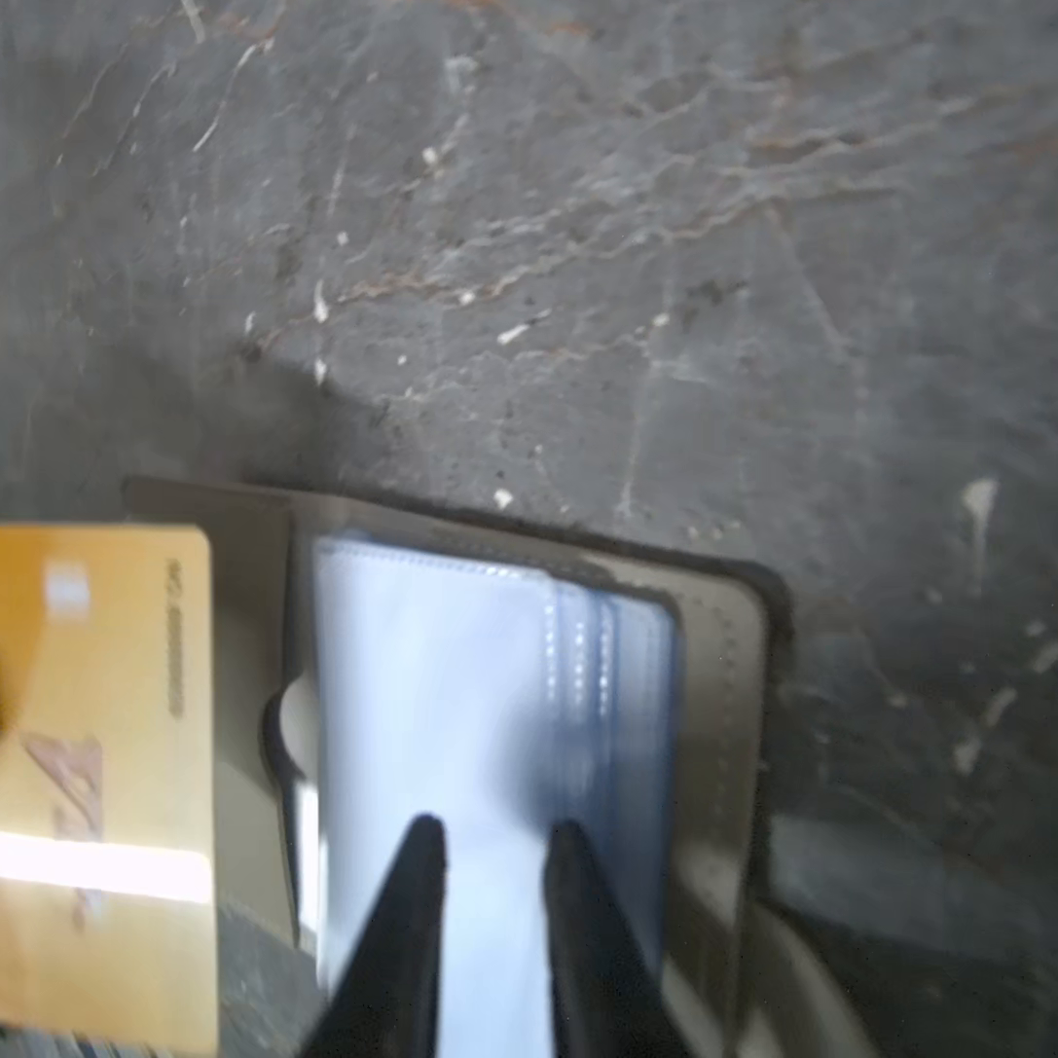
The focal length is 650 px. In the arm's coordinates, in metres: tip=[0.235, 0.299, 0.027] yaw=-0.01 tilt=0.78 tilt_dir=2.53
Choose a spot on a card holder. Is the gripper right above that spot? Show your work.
Card holder: pixel (716, 657)
Where the gripper would land: (571, 800)
Error right in the picture ≈ 0.025 m
Error up in the picture ≈ 0.028 m
Picture right, in the arm's axes = (cos(yaw), sin(yaw)) = (cos(-0.01), sin(-0.01)) = (1.000, -0.010)
Picture up, in the arm's axes = (-sin(yaw), cos(yaw)) = (0.010, 1.000)
Move = error right · picture right + error up · picture up = 0.025 · (1.000, -0.010) + 0.028 · (0.010, 1.000) = (0.025, 0.028) m
New position = tip + move = (0.235, 0.299) + (0.025, 0.028) = (0.260, 0.327) m
Length of the move = √(0.025² + 0.028²) = 0.038 m
Lined up (within 0.02 m)? 0.038 ≥ 0.02, so no
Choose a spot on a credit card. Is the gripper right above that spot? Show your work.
Credit card: pixel (77, 699)
Where the gripper would land: (571, 800)
Error right in the picture ≈ -0.077 m
Error up in the picture ≈ 0.010 m
Picture right, in the arm's axes = (cos(yaw), sin(yaw)) = (cos(-0.01), sin(-0.01)) = (1.000, -0.010)
Picture up, in the arm's axes = (-sin(yaw), cos(yaw)) = (0.010, 1.000)
Move = error right · picture right + error up · picture up = -0.077 · (1.000, -0.010) + 0.010 · (0.010, 1.000) = (-0.077, 0.011) m
New position = tip + move = (0.235, 0.299) + (-0.077, 0.011) = (0.158, 0.310) m
Length of the move = √((-0.077)² + 0.011²) = 0.078 m
Lined up (within 0.02 m)? 0.078 ≥ 0.02, so no
